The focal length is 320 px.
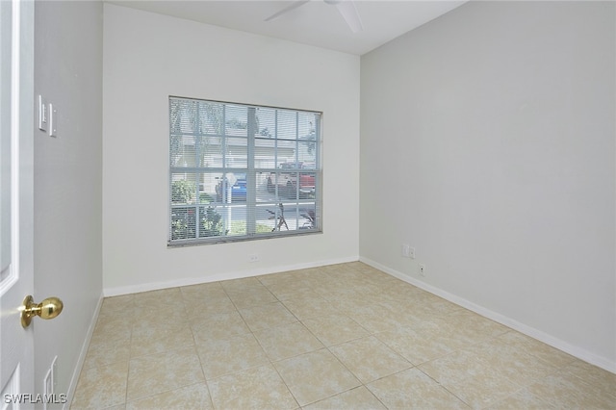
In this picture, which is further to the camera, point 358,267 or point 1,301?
point 358,267

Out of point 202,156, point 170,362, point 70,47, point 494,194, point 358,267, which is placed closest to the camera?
point 70,47

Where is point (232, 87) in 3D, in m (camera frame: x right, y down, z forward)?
(-0.85, -1.33, 3.57)

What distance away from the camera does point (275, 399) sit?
171cm

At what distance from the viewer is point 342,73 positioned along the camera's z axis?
422 centimetres

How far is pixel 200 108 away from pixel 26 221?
3.03 m

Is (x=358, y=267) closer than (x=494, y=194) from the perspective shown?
No

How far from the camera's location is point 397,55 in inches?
146

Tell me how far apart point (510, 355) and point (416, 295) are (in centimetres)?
110

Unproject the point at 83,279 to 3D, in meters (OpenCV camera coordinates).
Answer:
(-1.47, 0.49, 2.08)

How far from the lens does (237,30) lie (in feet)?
11.7

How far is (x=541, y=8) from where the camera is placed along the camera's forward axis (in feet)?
7.68

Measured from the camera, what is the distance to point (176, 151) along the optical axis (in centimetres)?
342

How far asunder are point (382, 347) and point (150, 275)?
7.93 ft

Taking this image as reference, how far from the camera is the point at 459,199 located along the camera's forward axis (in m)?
3.03

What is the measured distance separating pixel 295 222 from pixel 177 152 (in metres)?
1.64

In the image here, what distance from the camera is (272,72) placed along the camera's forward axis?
3.79m

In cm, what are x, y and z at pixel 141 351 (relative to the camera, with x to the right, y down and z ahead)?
(-114, 100, 216)

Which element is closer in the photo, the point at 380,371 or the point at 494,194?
the point at 380,371

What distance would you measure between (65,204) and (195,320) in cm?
143

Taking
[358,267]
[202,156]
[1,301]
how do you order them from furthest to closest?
[358,267] → [202,156] → [1,301]

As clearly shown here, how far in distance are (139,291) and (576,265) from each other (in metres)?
3.74

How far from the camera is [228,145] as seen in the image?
3.66m
